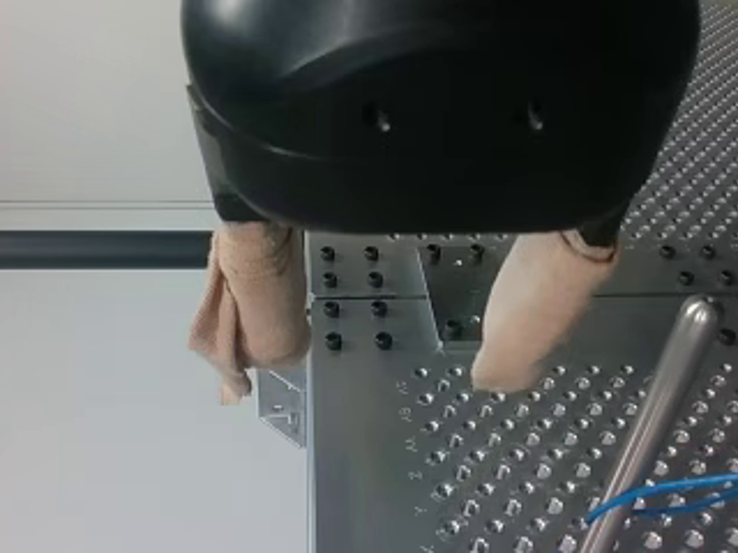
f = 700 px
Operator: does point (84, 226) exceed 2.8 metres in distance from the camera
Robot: No
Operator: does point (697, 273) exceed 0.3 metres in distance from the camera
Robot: Yes
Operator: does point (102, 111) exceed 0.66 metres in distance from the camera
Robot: Yes
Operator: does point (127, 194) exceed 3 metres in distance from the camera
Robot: No
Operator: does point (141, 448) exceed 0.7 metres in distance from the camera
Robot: Yes
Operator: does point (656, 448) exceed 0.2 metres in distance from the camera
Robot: Yes
